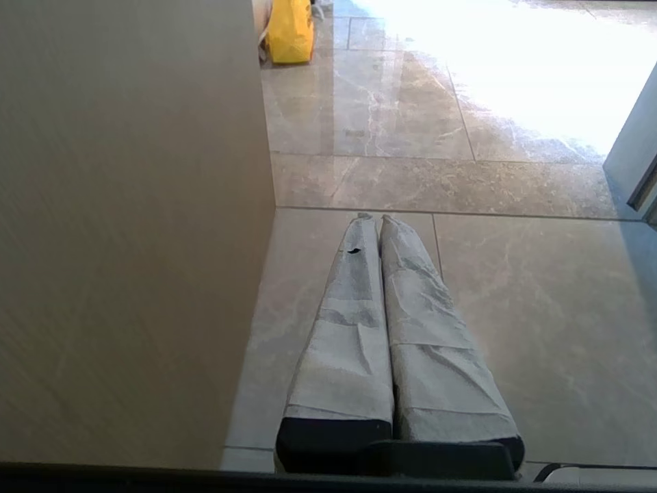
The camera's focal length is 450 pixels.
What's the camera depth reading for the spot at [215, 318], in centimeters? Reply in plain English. The photo places the spot at [215, 318] at a depth of 66.0 cm.
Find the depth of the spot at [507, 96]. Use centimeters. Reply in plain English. By my estimate, the spot at [507, 96] is 160.0 cm from the camera.
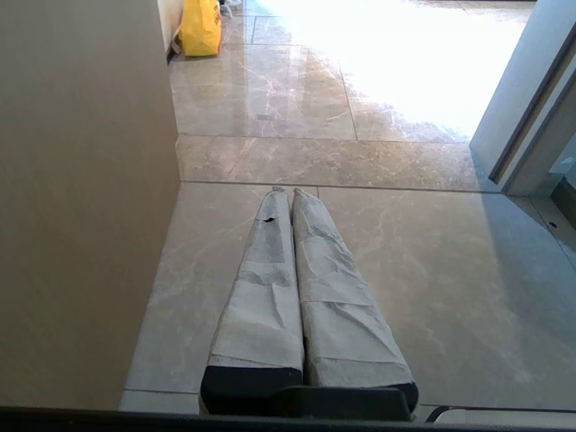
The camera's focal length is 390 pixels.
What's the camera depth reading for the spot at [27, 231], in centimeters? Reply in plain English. The photo places the spot at [27, 231] at a depth of 39.5 cm.
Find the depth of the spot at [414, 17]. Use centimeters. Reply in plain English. By my estimate, the spot at [414, 17] is 228.8 cm from the camera.
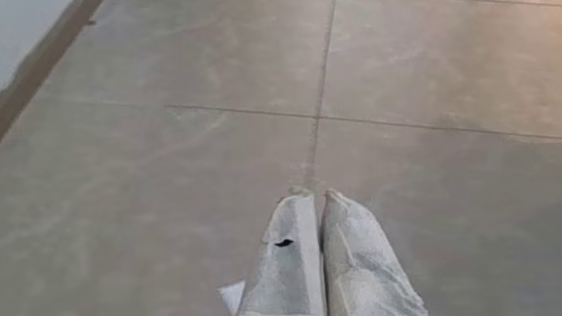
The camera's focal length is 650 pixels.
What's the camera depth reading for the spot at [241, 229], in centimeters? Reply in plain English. The photo places the spot at [241, 229] at a depth of 106.3 cm.
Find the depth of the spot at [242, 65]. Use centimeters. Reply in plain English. By my estimate, the spot at [242, 65] is 149.5 cm from the camera.
